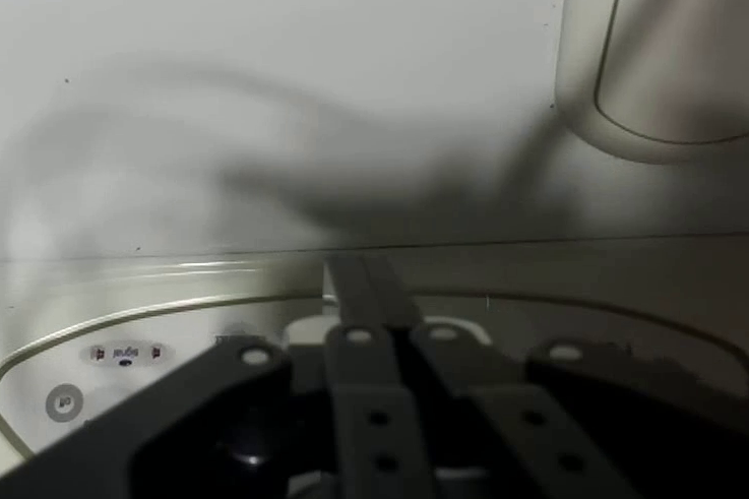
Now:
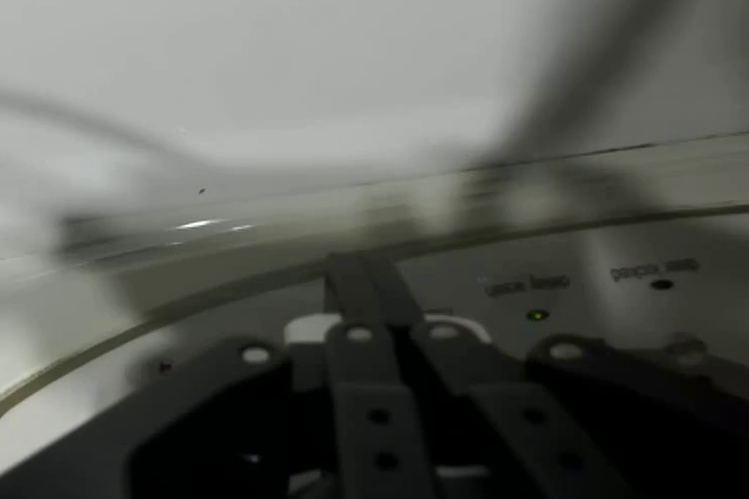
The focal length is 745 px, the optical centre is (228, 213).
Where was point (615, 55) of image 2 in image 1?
[389, 193]
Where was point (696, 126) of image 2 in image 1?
[448, 236]
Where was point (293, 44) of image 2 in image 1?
[192, 173]
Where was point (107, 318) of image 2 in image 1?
[75, 319]
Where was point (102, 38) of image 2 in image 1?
[82, 163]
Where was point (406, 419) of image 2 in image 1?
on the gripper
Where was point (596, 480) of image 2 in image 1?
on the gripper
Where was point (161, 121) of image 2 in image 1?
[116, 208]
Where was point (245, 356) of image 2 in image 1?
on the gripper
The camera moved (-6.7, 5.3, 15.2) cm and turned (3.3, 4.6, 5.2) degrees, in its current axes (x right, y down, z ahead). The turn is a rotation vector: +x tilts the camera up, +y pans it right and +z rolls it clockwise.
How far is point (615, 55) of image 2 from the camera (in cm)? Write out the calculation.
Same point in image 1: (389, 193)
Lens distortion: small
With the camera's turn undone = (389, 193) rotated by (-3.3, -4.6, -5.2) degrees = (327, 224)
Shift in x = 327 - 615 = -288 px
Pixels from centre = 327 - 228 = 99 px
Depth = (focal length · move right - pixels from centre · move ahead) / shift = (745 · (-6.7) - 99 · 15.2) / (-288) = (-4991.5 - 1504.8) / (-288) = -6496.3 / (-288) = 22.6 cm
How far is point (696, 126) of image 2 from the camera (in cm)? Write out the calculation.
Same point in image 1: (448, 236)
Lens distortion: small
With the camera's turn undone = (448, 236) rotated by (-3.3, -4.6, -5.2) degrees = (388, 261)
Shift in x = 388 - 696 = -308 px
Pixels from centre = 388 - 228 = 160 px
Depth = (focal length · move right - pixels from centre · move ahead) / shift = (745 · (-6.7) - 160 · 15.2) / (-308) = (-4991.5 - 2432) / (-308) = -7423.5 / (-308) = 24.1 cm
